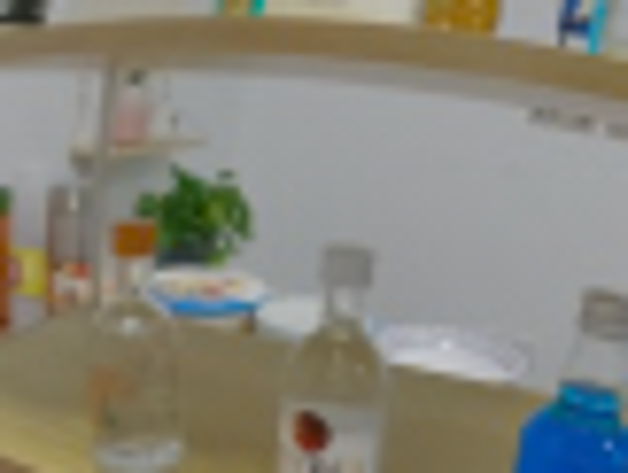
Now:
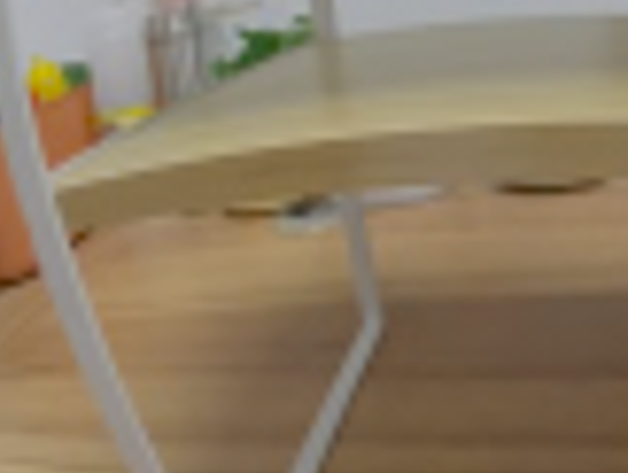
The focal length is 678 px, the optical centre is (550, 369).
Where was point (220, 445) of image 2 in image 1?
out of view
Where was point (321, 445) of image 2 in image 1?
out of view
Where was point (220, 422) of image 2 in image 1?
out of view
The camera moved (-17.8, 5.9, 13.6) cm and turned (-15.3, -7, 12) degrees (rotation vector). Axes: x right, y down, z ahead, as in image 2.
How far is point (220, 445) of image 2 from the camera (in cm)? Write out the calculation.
Match in image 1: out of view, so can't triangulate
Depth by eye: about 28.5 cm
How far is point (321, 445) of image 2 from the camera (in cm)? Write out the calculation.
Match in image 1: out of view, so can't triangulate
Depth by eye: about 27.9 cm
